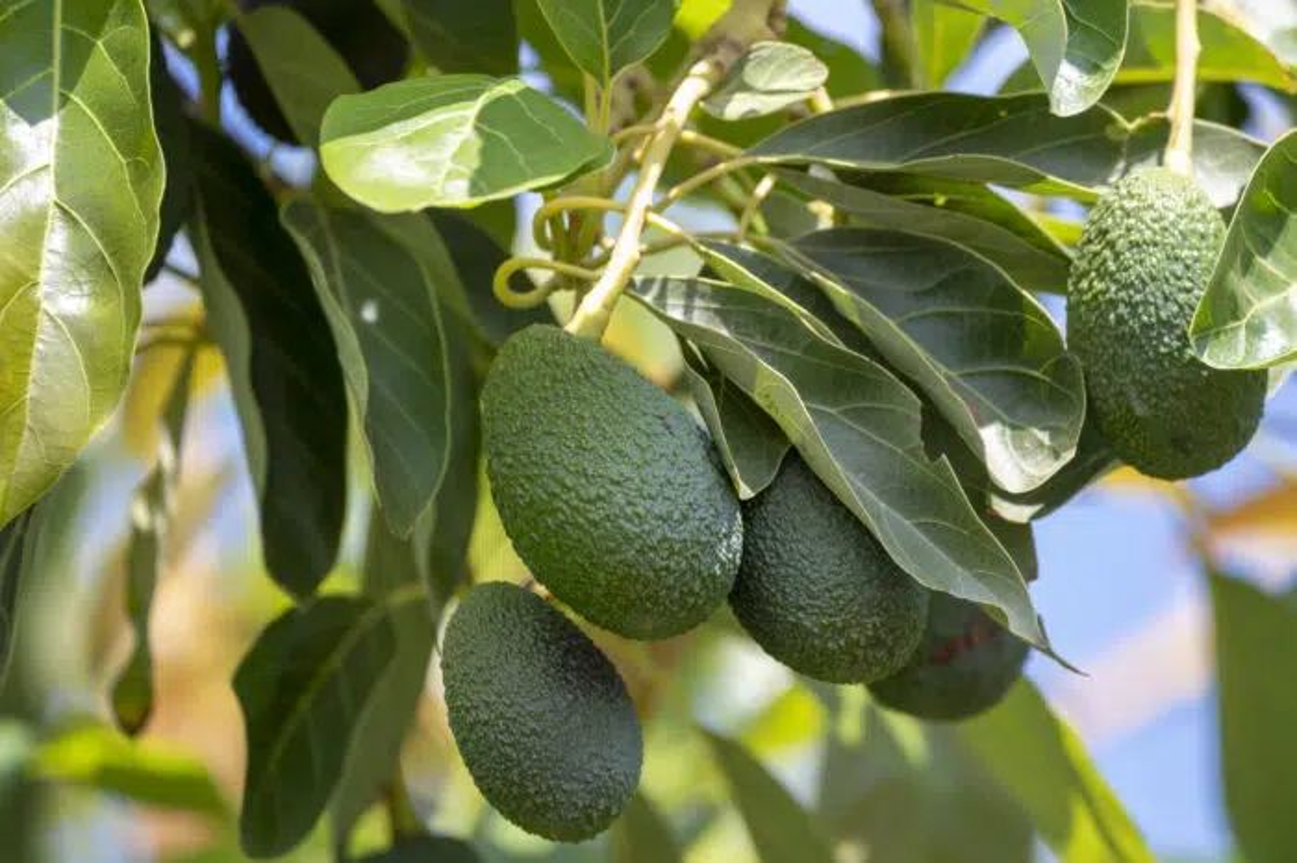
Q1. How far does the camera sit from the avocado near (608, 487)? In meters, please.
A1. Roughly 0.785 m from the viewpoint.

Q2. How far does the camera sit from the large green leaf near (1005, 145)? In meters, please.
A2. Roughly 0.899 m from the viewpoint.

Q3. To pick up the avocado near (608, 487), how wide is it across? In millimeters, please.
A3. Best guess: 63 mm.

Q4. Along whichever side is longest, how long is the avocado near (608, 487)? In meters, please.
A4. It's 0.098 m long.

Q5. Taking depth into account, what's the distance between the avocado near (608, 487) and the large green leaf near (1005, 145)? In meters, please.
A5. That's roughly 0.202 m.

